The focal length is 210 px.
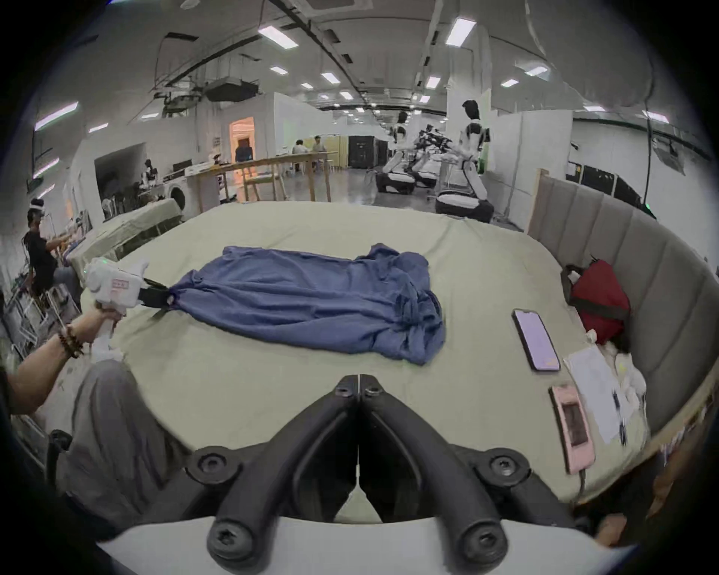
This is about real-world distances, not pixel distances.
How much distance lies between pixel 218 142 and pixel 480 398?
8905 mm

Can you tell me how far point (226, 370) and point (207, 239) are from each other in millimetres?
681

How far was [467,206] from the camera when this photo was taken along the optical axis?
208.0 cm

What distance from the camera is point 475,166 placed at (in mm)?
1948

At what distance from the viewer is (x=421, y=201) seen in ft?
10.675

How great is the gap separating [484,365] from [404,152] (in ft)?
12.607

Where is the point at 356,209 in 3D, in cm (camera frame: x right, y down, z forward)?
(-1.4, -39.4, 101.5)

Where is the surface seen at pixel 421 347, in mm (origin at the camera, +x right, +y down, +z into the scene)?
(97, 94, 315)

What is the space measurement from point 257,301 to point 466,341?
0.398 metres

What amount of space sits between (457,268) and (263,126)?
771.7cm

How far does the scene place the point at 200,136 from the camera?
4688 millimetres

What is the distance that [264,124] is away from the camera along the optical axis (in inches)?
199.67

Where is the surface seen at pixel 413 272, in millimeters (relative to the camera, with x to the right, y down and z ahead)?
(125, -35, 485)

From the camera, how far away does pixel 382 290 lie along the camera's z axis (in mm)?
434

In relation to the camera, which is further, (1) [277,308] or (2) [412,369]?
(1) [277,308]

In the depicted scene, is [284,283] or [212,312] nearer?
[212,312]

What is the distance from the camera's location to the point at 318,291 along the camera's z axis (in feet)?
1.355

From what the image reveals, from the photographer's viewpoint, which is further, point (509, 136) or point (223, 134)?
point (223, 134)

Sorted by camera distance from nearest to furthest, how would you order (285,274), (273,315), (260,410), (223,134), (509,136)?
1. (260,410)
2. (273,315)
3. (285,274)
4. (509,136)
5. (223,134)

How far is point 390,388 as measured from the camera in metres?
0.275

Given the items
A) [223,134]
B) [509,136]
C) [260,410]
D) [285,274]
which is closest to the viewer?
[260,410]

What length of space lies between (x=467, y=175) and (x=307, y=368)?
102.90 inches

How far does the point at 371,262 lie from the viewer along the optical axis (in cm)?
50.5
